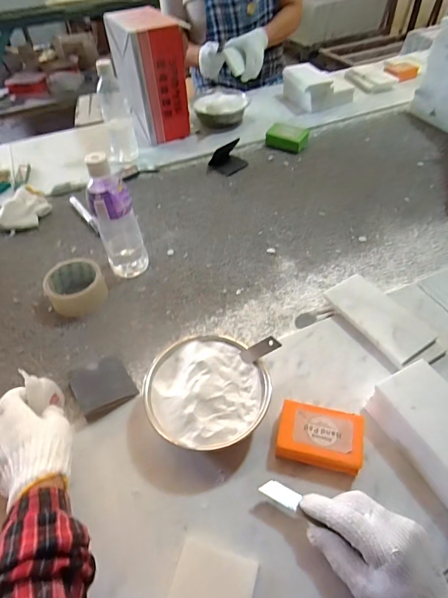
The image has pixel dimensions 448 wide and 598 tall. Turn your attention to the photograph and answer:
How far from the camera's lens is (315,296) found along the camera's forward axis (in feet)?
1.965

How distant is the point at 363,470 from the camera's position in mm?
415

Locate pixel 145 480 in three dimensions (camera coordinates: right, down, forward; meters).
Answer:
(-0.088, 0.205, 0.415)

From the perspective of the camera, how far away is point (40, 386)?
434mm

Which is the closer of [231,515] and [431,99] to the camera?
[231,515]

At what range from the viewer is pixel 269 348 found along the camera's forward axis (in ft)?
1.448

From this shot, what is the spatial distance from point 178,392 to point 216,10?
1.244 meters

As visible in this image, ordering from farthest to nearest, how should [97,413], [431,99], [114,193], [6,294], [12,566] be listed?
[431,99] > [6,294] > [114,193] > [97,413] > [12,566]

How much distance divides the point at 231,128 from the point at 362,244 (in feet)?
1.812

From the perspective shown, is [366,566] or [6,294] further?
[6,294]

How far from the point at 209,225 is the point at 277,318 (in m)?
0.261

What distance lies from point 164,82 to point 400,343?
0.777 metres

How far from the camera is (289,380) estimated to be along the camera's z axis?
493mm

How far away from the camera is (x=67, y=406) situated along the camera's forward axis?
0.485 m

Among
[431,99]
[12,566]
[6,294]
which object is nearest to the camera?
[12,566]

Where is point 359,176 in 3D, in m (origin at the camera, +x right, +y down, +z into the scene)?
(0.308, -0.279, 0.836)

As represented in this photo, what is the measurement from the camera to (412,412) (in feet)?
1.325

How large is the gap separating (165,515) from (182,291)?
33.3cm

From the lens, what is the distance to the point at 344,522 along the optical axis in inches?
13.01

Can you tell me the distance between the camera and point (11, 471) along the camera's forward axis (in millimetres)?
346

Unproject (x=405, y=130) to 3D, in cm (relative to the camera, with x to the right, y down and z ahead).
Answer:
(50.1, -46.3, 101.1)

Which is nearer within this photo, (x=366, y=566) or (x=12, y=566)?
(x=12, y=566)

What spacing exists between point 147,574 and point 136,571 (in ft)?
0.038
